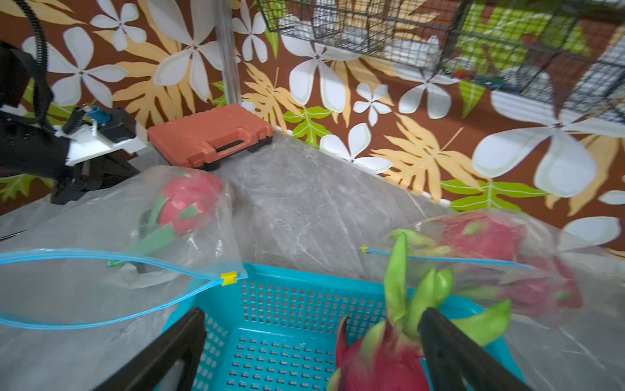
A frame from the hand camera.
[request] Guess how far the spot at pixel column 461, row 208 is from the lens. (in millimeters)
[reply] ~555 millimeters
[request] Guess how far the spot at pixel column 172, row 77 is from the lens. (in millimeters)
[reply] ~608 millimeters
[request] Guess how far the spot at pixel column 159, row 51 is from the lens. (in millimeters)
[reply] ~557 millimeters
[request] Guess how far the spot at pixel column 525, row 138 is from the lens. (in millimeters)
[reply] ~418 millimeters
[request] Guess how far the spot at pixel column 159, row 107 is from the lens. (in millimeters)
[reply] ~613 millimeters
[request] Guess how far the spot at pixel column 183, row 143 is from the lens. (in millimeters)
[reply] ~524 millimeters
